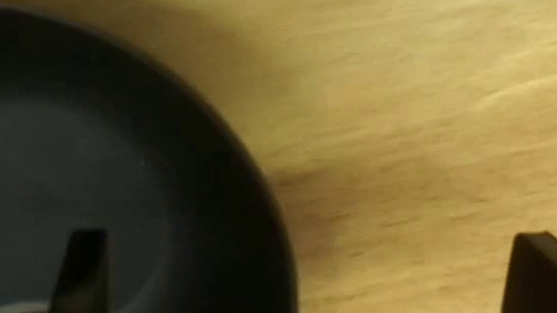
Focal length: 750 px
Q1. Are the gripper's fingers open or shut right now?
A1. Open, with a wide gap.

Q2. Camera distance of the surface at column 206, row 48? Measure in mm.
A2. 246

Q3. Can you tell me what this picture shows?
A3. A close, slightly blurry view of a round, dark dish-like object on a light wood-grain surface, with dark gripper fingers at the lower edges.

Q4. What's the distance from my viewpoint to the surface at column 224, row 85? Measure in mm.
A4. 250

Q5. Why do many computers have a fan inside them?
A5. A fan moves air through the computer to keep its parts from overheating.

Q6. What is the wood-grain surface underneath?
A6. The round, dark dish-like object.

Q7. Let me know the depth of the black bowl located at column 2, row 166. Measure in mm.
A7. 249

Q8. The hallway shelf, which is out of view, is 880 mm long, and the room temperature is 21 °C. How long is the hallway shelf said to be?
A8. The hallway shelf is said to be 880 mm long.

